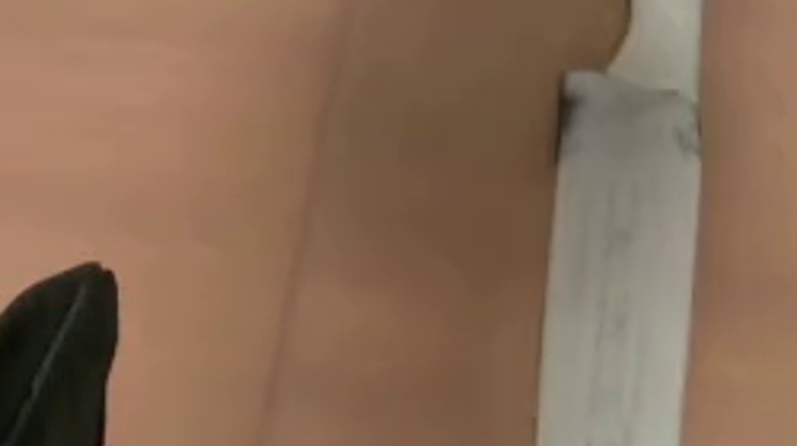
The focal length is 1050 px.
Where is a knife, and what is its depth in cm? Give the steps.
Position in the image: (626, 205)
Edges: (558, 182), (701, 193)
Size in the image = sqrt((701 - 558)^2 + (193 - 182)^2) = 143 px
True size: about 4.7 cm
Distance from the camera = focal length * true size / size in the image = 1050 * 4.7 / 143 = 34.5 cm
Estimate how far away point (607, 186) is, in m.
0.33
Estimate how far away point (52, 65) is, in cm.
36.7
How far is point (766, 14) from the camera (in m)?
0.36
